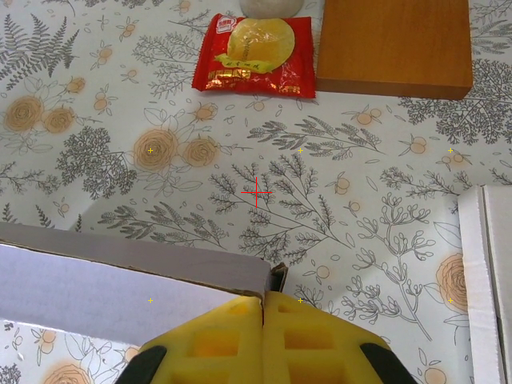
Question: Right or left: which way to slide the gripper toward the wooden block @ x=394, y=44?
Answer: Right

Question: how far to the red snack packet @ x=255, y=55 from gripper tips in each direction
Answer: Left 0.1in, up 2.5in and forward 8.9in

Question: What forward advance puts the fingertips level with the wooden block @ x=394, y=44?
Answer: 8.5in

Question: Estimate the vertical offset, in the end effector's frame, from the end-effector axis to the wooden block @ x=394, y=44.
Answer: Up 2.9in

